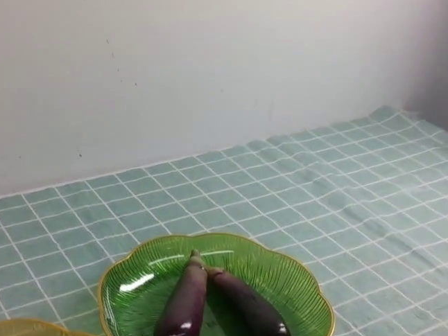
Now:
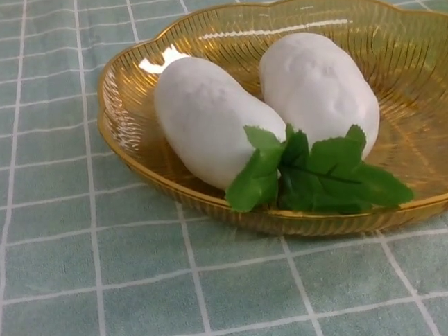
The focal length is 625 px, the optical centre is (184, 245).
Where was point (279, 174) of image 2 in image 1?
out of view
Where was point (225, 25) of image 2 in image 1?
out of view
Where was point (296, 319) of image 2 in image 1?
out of view
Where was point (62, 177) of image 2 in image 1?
out of view
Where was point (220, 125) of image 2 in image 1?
out of view
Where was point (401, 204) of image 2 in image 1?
out of view
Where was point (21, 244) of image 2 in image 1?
out of view
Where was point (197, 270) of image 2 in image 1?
out of view
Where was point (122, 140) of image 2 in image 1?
out of view
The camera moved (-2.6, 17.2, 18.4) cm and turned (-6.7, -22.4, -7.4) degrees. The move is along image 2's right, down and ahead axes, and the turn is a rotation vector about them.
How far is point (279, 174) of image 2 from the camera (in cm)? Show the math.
In image 1: out of view, so can't triangulate
Depth by eye: about 29.1 cm
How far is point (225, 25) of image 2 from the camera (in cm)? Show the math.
In image 1: out of view, so can't triangulate
Depth by eye: about 43.5 cm
